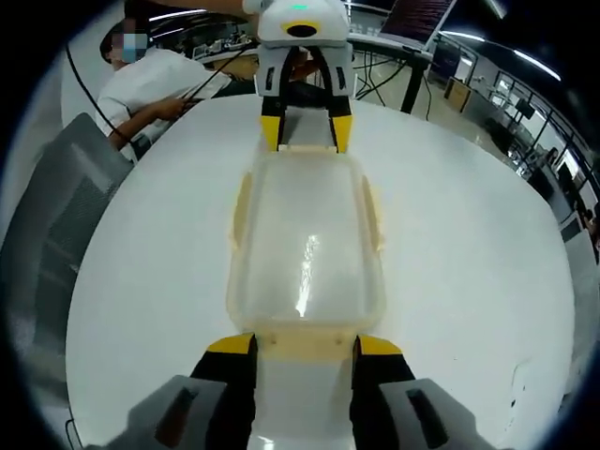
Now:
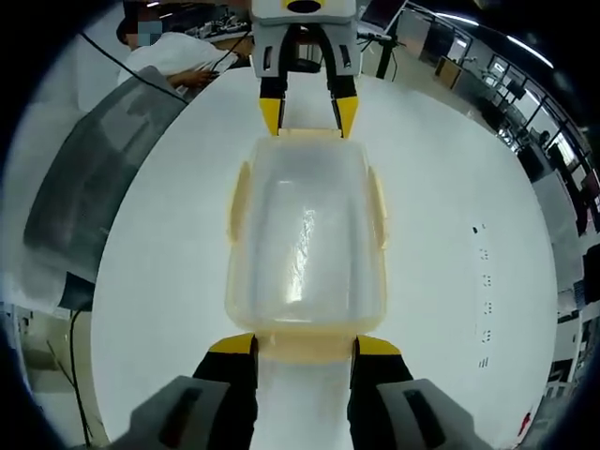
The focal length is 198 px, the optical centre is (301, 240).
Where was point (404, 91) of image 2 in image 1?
[451, 141]
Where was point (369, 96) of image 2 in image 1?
[414, 160]
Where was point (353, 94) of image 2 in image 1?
moved
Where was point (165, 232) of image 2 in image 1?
[113, 426]
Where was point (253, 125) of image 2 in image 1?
[186, 267]
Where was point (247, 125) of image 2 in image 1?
[177, 264]
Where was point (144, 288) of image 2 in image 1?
out of view
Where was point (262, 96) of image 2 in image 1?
moved
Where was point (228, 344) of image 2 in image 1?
on the gripper
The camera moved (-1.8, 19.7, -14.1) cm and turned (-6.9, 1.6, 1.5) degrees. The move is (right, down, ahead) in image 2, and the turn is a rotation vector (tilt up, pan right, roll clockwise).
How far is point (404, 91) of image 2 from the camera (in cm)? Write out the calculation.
In image 1: (451, 141)
Lens distortion: too large to triangulate
Estimated depth ≈ 38.8 cm
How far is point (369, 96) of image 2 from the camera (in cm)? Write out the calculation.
In image 1: (414, 160)
Lens distortion: too large to triangulate
Estimated depth ≈ 34.5 cm
